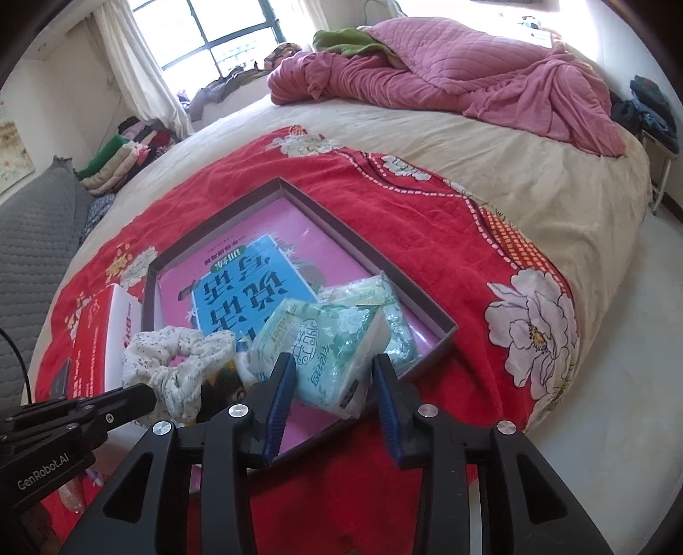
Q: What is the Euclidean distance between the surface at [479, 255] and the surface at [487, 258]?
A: Approx. 0.008 m.
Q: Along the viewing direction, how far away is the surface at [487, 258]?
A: Approx. 0.196 m.
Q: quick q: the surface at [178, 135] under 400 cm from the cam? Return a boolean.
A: True
